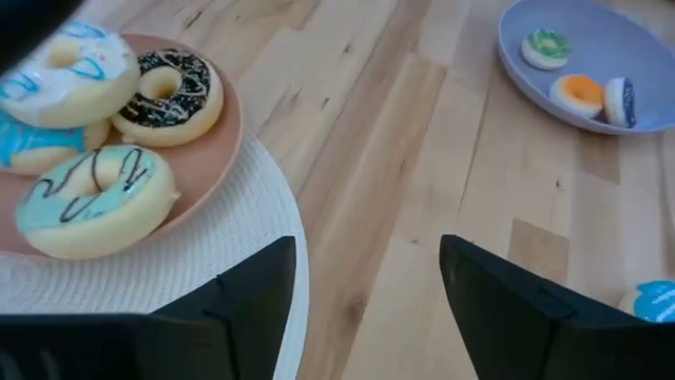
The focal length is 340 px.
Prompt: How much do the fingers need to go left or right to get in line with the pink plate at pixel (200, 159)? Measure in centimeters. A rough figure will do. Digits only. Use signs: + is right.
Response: -11

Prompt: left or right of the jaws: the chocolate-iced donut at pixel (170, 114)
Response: left

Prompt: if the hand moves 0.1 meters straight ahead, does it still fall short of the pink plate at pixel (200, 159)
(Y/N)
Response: Y

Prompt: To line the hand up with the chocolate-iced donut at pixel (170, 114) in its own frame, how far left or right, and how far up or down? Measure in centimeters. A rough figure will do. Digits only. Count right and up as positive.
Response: (-13, 3)

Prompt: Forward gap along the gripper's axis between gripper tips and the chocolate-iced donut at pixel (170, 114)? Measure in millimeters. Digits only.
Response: 143

